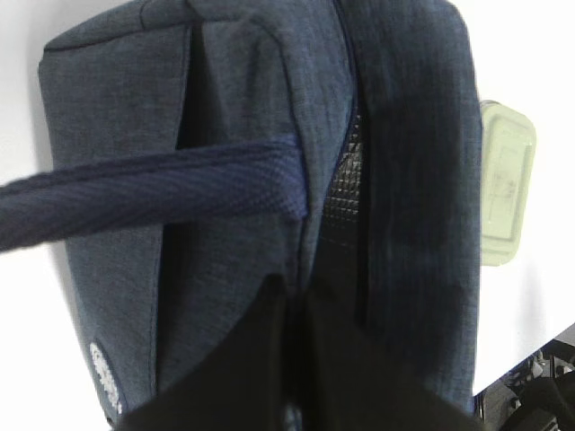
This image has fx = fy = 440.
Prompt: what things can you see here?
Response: dark blue-grey fabric item, navy strap, pale green object, black item in the corner

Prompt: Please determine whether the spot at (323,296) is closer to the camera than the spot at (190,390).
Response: No.

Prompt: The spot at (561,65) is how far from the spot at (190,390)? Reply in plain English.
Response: About 592 millimeters.

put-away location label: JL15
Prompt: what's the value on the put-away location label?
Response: JL15

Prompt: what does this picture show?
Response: a close-up of a dark blue-grey fabric item with a navy strap on a white surface, with a pale green object to its right and something black in the lower right corner.

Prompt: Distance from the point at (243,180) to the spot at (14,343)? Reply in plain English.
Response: roughly 223 millimeters

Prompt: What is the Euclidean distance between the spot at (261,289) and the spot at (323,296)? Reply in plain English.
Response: Around 15 millimeters.

